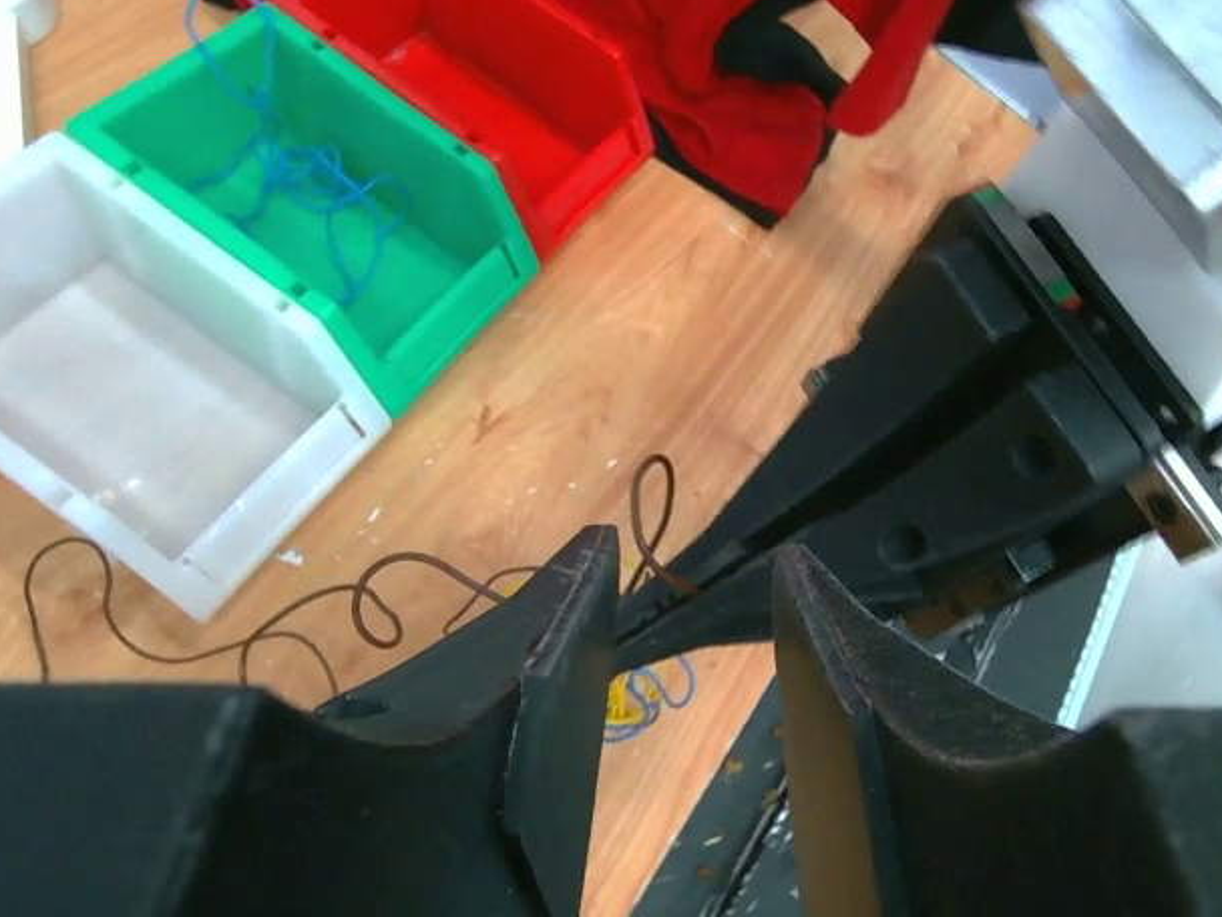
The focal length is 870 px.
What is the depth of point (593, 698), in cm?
11.3
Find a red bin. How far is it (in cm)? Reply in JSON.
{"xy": [435, 17], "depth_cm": 53.3}
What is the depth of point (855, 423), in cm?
17.5
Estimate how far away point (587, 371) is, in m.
0.496
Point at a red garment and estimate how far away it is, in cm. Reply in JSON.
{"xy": [660, 1], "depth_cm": 54.5}
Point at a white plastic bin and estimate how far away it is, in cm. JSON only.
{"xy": [51, 318], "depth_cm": 41.1}
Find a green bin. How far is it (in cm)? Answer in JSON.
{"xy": [169, 131], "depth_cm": 41.3}
